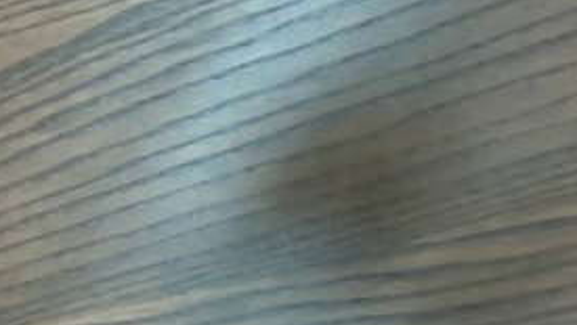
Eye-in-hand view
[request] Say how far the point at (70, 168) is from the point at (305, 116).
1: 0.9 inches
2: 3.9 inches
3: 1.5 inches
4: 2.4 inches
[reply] 2
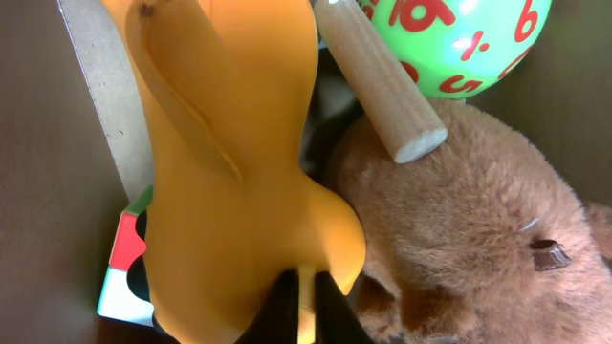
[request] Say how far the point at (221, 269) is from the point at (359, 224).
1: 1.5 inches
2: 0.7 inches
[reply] 1
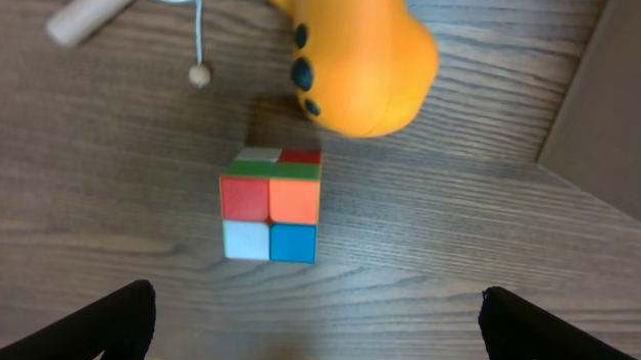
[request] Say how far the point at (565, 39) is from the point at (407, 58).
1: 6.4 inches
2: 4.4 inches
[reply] 2
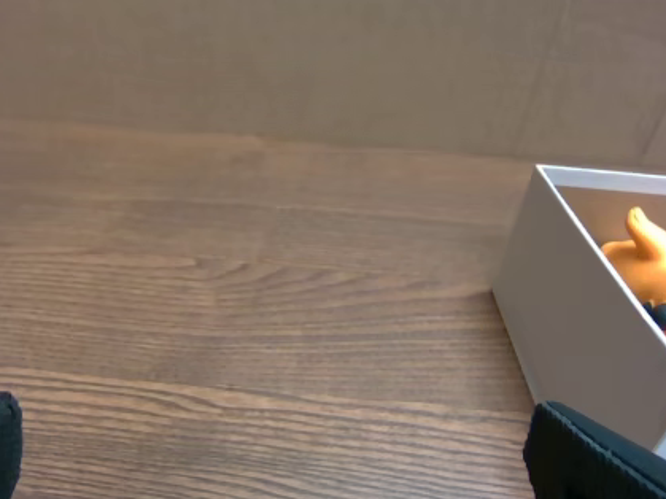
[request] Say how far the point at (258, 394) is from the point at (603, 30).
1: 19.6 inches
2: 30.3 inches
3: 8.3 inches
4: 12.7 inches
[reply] 1
